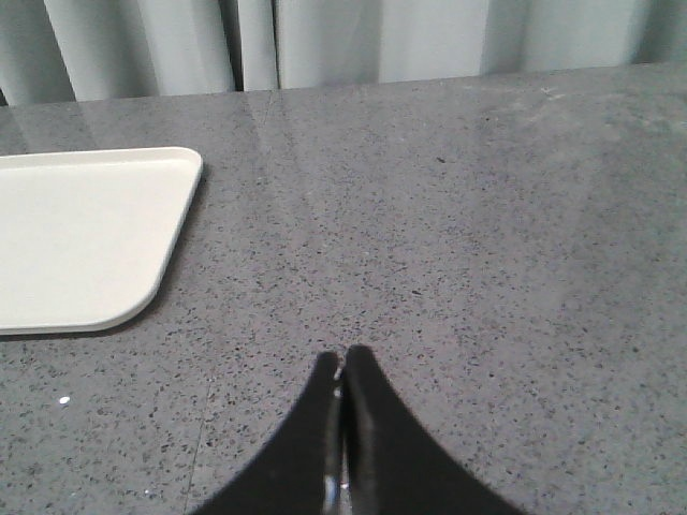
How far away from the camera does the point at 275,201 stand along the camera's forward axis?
0.43 m

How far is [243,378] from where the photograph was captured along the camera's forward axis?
11.56 inches

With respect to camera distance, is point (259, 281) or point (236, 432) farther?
point (259, 281)

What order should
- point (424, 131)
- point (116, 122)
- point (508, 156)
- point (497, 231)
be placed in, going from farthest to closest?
point (116, 122) > point (424, 131) > point (508, 156) > point (497, 231)

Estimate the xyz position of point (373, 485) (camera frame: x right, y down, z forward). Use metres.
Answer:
(0.004, 0.030, 0.066)

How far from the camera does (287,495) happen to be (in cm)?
6.4

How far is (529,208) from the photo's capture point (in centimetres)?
40.5

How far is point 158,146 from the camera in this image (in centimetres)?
52.3

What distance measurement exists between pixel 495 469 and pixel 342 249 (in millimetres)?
181

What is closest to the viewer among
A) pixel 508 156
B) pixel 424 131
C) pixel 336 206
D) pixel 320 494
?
pixel 320 494

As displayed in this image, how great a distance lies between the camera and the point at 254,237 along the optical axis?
0.40 meters

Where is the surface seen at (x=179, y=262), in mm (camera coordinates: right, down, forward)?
(-114, 12, 376)

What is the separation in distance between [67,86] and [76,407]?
0.49 meters

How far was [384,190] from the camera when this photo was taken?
1.433 feet

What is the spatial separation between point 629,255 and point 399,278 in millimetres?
154

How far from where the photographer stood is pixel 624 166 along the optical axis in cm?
44.5

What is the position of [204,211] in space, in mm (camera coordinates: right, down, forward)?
(-109, -27, 426)

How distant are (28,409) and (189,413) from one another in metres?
0.09

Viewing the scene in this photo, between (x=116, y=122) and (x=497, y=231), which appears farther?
(x=116, y=122)

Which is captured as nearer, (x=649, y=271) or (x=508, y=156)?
(x=649, y=271)

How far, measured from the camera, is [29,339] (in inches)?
12.83

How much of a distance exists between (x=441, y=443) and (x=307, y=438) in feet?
0.65

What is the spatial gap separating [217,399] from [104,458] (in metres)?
0.06
